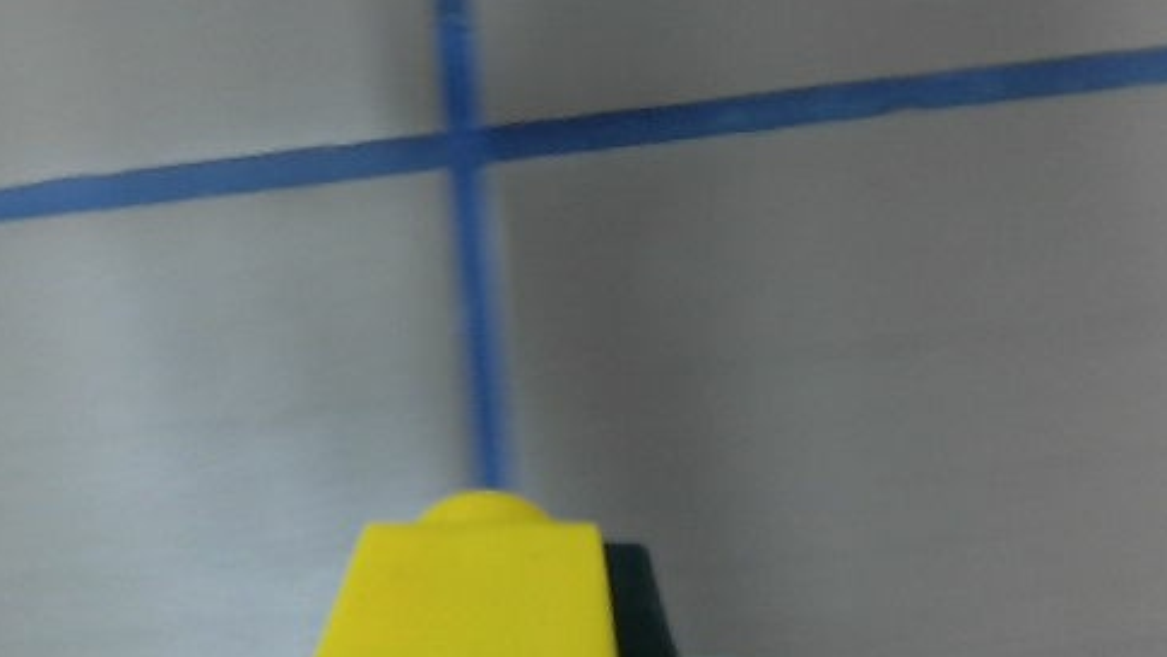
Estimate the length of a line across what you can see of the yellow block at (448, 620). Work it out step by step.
True size: about 3.3 cm
Edges: (338, 601), (616, 651)
Size in pixels = sqrt((616 - 338)^2 + (651 - 601)^2) = 282 px
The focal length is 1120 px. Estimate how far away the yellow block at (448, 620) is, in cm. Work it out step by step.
Distance = focal length * true size / size in pixels = 1120 * 3.3 / 282 = 13.1 cm
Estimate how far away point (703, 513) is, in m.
0.320
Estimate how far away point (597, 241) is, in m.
0.308
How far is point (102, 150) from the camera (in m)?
0.301
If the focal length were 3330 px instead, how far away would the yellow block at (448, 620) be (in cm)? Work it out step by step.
Distance = focal length * true size / size in pixels = 3330 * 3.3 / 282 = 39.0 cm
